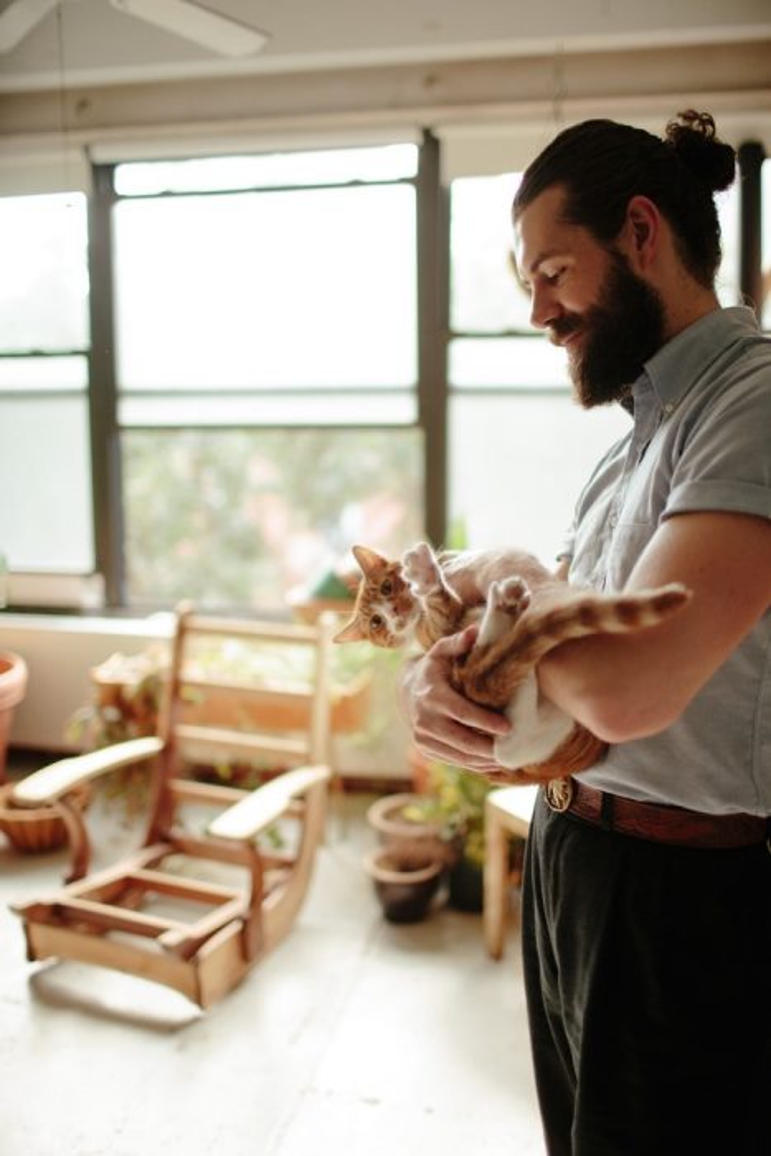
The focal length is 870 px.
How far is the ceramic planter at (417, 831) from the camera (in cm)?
293.6
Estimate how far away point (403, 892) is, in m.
2.795
